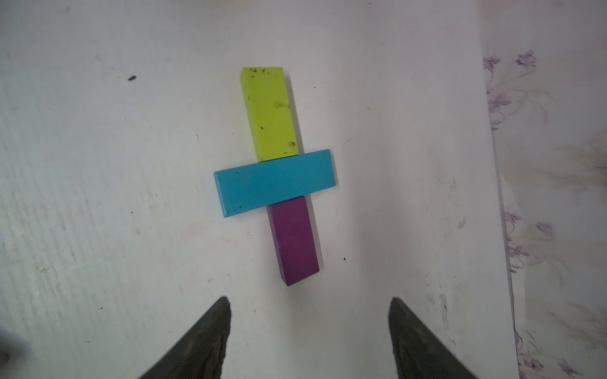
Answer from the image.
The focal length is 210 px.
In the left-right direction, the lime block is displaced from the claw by 1.1 inches left.
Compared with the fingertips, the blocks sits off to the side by 0.9 inches left.
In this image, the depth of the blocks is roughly 6.3 inches.
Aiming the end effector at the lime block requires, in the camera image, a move up.
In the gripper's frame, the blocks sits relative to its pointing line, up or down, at 0.8 inches up.
